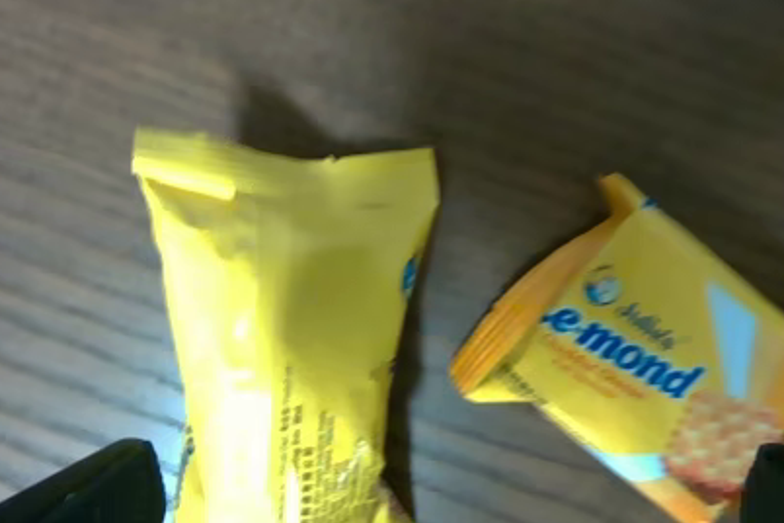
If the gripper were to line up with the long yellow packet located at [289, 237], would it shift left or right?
left
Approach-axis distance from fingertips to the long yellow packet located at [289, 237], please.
4.9 centimetres
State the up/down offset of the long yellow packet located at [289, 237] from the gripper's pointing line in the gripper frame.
up: 1.7 centimetres
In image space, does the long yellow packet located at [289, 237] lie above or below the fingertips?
above
